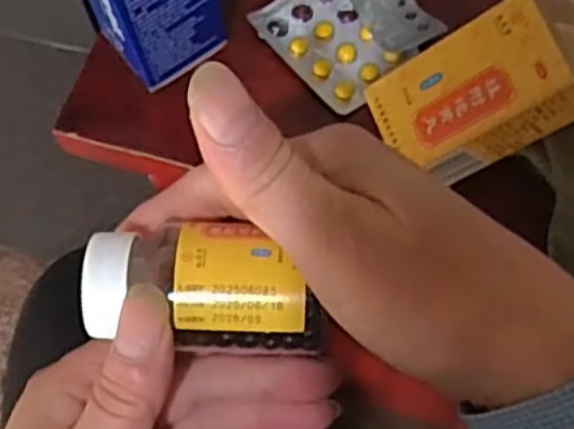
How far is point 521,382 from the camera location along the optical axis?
209 millimetres

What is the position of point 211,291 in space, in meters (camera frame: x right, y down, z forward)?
(-0.022, 0.023, 0.237)

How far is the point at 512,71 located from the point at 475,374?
6.02 inches

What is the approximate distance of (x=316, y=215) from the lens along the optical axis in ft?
0.679

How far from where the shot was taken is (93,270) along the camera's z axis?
0.243m

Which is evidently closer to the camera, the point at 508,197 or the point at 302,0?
the point at 508,197

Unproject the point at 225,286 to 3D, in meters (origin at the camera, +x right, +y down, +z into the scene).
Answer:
(-0.019, 0.021, 0.238)

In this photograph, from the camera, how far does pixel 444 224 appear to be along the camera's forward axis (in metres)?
0.209

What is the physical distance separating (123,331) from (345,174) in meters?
0.081

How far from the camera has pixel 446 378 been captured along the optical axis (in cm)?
21.1

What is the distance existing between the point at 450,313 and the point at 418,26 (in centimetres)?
23.9

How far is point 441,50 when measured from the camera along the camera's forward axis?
0.336 metres

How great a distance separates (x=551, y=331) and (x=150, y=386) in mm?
112

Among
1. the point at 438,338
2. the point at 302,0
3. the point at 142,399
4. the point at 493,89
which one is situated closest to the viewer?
the point at 438,338

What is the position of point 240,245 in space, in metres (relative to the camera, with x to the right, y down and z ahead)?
(-0.014, 0.010, 0.244)

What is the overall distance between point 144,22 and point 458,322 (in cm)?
22.6

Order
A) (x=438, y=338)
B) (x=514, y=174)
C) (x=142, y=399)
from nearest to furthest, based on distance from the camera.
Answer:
(x=438, y=338) < (x=142, y=399) < (x=514, y=174)

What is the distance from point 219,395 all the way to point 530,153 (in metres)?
0.182

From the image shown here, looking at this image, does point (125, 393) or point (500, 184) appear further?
point (500, 184)

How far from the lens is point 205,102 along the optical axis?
20.8 centimetres

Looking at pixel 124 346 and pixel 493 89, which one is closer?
pixel 124 346

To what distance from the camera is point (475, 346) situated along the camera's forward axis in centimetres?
20.6

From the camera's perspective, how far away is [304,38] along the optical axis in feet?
1.367
